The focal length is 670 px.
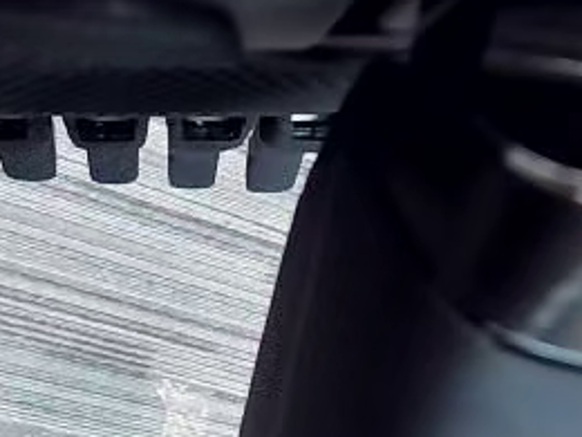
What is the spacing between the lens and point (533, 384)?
0.145ft

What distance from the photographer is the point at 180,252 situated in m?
0.626

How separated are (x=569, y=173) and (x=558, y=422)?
0.015 m

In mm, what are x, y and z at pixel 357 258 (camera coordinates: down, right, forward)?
(3, 5, 50)

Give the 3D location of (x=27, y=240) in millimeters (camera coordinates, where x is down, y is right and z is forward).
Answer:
(19, -228, 551)

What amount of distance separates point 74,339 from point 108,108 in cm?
52.5

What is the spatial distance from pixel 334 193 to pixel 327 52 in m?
0.011

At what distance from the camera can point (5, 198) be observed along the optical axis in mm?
548

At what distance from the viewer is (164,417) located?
58.4cm

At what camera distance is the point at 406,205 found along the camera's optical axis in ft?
0.158

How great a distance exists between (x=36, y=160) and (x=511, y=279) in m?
0.122

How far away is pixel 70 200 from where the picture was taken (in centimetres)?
57.9

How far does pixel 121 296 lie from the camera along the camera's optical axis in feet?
1.922

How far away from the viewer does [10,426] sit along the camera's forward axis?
51.3 cm

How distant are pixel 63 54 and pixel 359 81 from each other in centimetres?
2.5

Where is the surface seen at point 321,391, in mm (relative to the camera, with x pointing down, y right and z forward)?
(13, 2, 51)

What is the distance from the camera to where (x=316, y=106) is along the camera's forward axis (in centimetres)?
6.7
